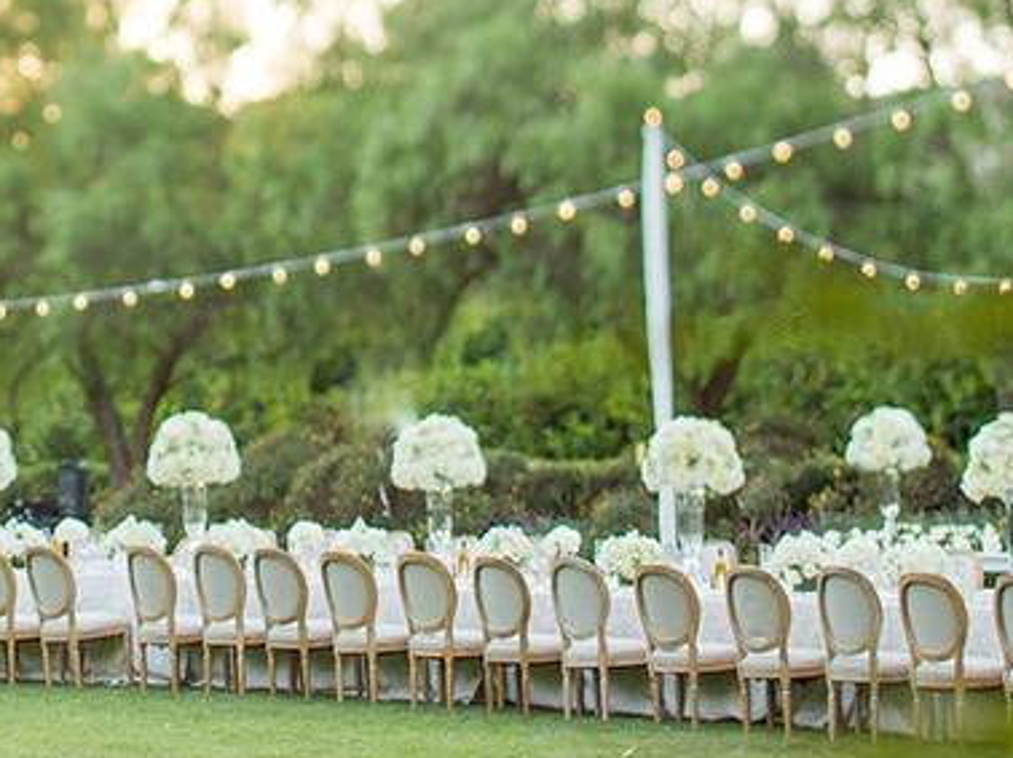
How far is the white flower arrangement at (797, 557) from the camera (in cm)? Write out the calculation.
Opposite edges: (760, 560), (843, 560)
Actual size ~ 38.4 cm
Apparent size = 843 - 760 = 83 px
Focal length ~ 2820 px
Distance from the camera = focal length * actual size / apparent size = 2820 * 38.4 / 83 = 1304.7 cm
